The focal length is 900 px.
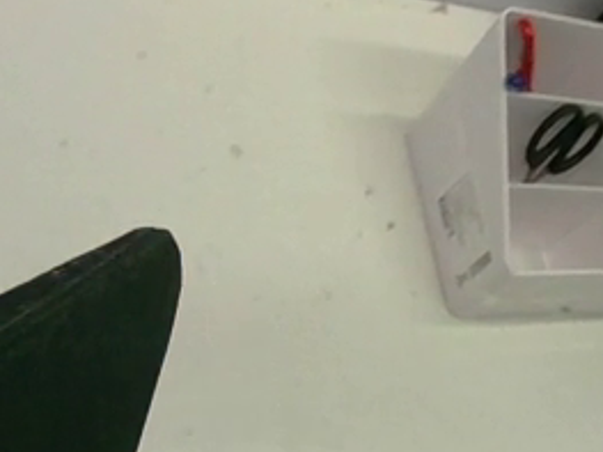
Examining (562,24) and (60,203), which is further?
(562,24)

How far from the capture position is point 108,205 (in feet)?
1.695

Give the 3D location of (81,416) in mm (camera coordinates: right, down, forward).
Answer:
(-28, 24, 125)

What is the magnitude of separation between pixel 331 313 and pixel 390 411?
0.066 metres

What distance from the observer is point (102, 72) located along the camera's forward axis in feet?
1.818

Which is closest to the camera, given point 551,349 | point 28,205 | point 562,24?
point 28,205

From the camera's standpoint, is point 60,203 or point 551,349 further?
point 551,349

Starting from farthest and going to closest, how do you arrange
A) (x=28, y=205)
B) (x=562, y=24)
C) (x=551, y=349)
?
(x=551, y=349)
(x=562, y=24)
(x=28, y=205)

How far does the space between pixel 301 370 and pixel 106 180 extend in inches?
5.92

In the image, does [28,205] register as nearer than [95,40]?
Yes

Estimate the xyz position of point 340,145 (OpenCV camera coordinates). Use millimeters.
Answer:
(27, -53, 599)

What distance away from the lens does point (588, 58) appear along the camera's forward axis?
0.567 meters

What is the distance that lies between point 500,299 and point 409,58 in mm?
209

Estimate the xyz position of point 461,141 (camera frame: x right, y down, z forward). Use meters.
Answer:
(0.100, -0.053, 0.555)

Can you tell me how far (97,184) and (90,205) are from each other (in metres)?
0.013

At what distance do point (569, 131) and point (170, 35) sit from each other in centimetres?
26.1

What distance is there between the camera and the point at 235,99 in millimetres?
582

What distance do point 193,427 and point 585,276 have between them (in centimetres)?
24.3

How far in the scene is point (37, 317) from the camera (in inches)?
4.45

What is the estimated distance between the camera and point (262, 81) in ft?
1.965

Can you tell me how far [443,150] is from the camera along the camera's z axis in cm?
57.7

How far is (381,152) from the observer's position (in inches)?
23.97

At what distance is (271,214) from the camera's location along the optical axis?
21.79 inches
